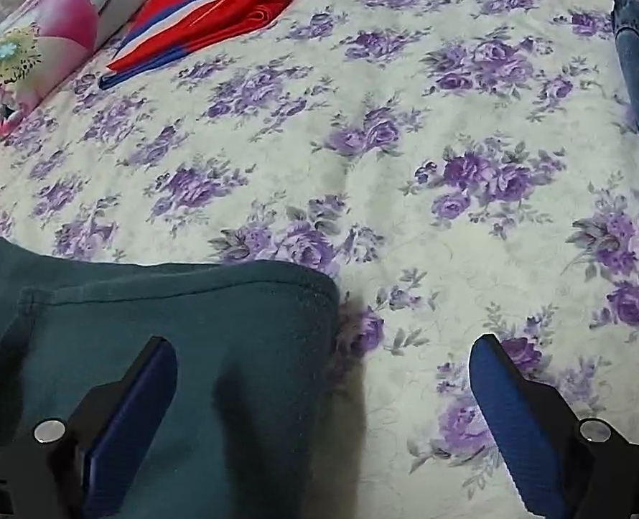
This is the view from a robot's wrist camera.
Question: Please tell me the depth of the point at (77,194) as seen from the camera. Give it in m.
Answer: 0.300 metres

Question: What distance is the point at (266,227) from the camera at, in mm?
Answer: 206 millimetres

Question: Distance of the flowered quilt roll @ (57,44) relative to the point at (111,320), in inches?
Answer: 18.1 inches

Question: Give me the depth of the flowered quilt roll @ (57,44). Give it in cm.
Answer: 43.9 centimetres

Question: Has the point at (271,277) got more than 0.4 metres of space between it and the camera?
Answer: no

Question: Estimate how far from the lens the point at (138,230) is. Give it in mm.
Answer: 238 millimetres

